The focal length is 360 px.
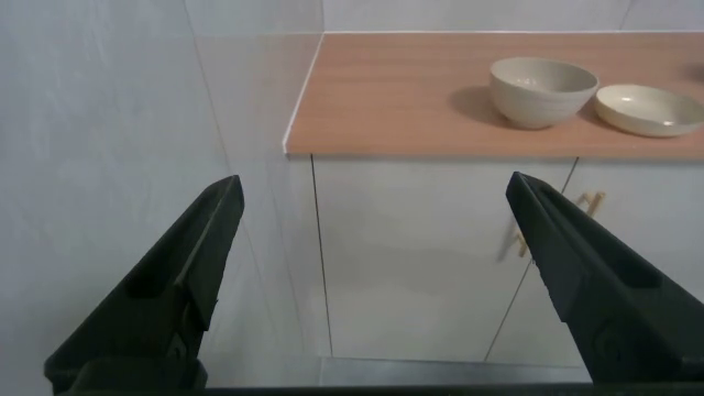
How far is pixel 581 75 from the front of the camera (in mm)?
522

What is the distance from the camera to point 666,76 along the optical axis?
0.684 metres

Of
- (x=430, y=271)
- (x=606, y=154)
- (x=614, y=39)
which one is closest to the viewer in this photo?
(x=606, y=154)

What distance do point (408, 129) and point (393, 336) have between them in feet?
1.496

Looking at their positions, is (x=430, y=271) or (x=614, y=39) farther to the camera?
(x=614, y=39)

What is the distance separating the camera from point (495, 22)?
83.7 cm

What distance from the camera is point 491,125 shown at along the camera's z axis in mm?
493

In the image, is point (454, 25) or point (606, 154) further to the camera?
point (454, 25)

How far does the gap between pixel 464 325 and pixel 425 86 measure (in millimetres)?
455

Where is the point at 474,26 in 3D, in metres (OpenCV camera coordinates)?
(0.297, -0.417, 0.846)

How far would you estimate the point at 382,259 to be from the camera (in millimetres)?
583

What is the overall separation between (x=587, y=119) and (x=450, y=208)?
0.242 m

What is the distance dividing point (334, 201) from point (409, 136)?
139 mm

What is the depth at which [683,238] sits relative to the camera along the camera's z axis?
1.751ft

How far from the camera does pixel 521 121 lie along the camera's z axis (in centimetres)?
49.2

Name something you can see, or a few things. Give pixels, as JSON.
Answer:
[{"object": "bowl", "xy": [543, 90]}]

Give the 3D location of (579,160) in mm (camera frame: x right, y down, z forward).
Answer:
(291, -53, 449)

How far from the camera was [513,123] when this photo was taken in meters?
0.502
